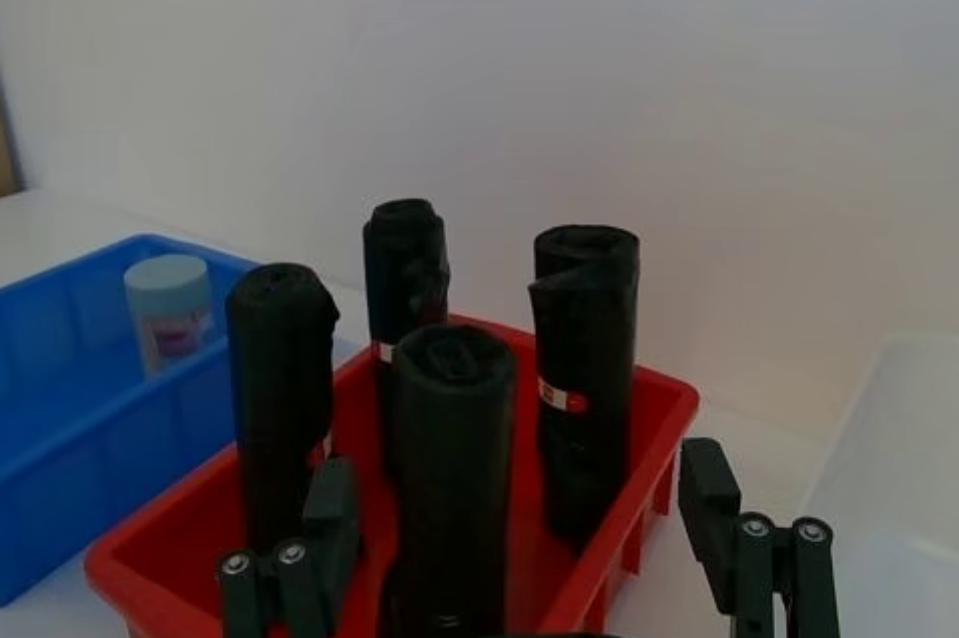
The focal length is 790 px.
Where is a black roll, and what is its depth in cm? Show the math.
Location: (283, 311)
Endpoints: (235, 409), (332, 409)
Size in the image = 332 - 235 = 97 px
Physical size ≈ 3.7 cm
Distance = focal length × physical size / size in the image = 790 × 3.7 / 97 = 30.1 cm
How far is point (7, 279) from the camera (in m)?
0.66
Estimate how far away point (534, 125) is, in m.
0.52
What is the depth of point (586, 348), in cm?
34.9
